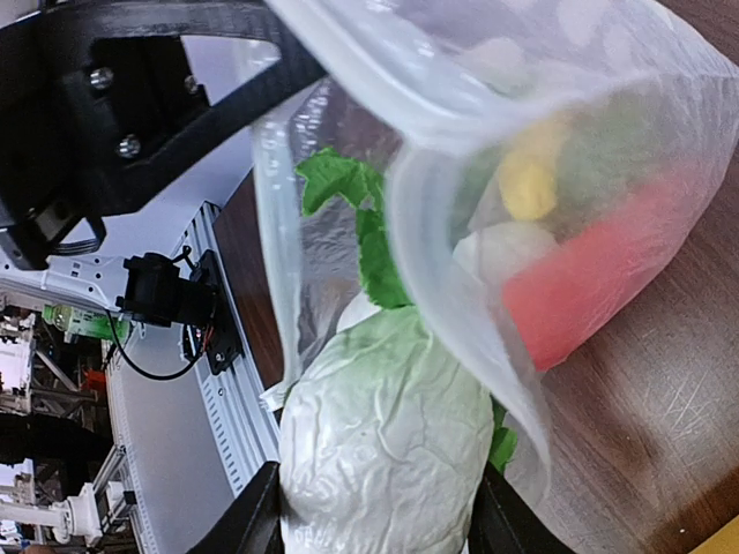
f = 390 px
**Question:** ok so pixel x=185, y=225 and pixel x=142, y=286, which one is further away from the camera in this shot
**Answer:** pixel x=185, y=225

**Question:** Which object has the greater depth, pixel x=713, y=282 or pixel x=243, y=248?
**Answer:** pixel x=243, y=248

**Question:** distance camera pixel x=711, y=253
In millimeters, please.
**Answer:** approx. 201mm

**Question:** Let me check the distance from pixel x=120, y=462 to pixel x=243, y=248. In millimeters, please.
**Answer:** approx. 607mm

**Question:** What is the distance between the camera and pixel x=120, y=462, in millimeters?
**Answer:** approx. 673mm

